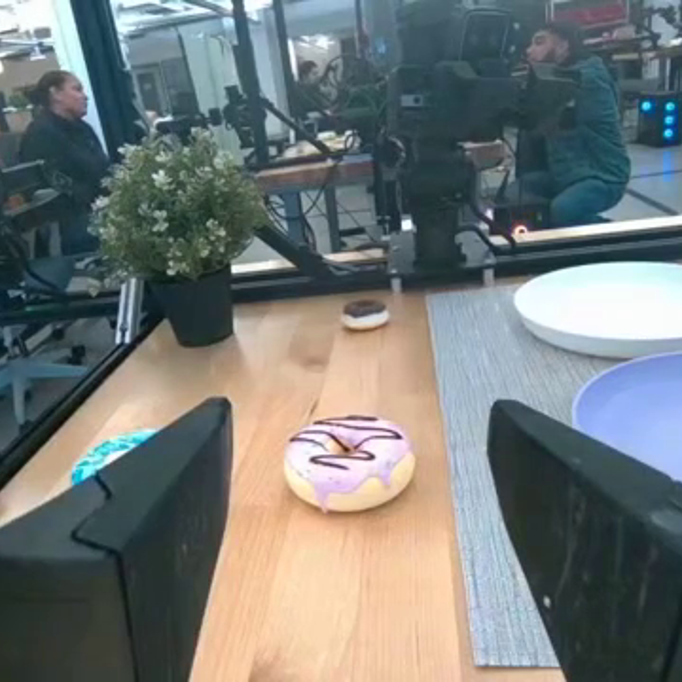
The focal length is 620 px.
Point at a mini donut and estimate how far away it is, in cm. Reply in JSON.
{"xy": [347, 461], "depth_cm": 37.3}
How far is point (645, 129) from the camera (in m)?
4.41
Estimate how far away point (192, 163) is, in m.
0.61
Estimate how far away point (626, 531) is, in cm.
6.9
